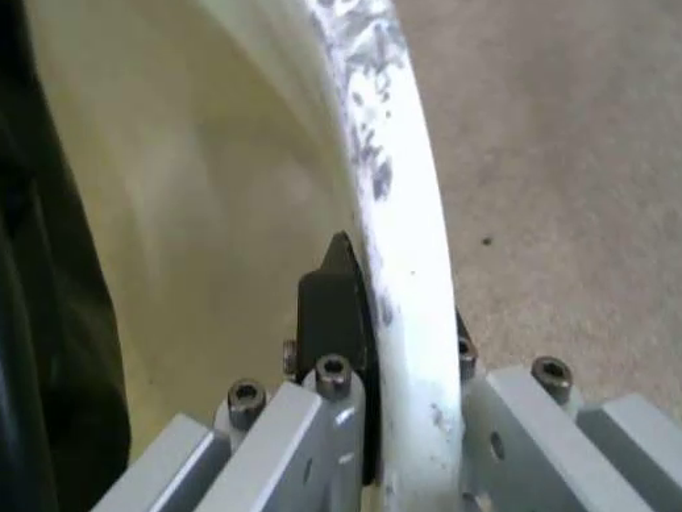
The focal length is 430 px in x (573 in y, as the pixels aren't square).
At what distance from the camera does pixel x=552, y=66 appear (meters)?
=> Roughly 0.399 meters.
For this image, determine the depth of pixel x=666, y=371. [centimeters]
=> Around 38.3 centimeters.
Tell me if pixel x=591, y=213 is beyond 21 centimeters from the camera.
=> yes
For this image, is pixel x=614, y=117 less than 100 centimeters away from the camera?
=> yes
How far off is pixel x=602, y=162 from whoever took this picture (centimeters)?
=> It's roughly 39.2 centimeters from the lens.
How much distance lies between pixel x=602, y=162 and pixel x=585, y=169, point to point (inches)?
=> Best guess: 0.6 inches.
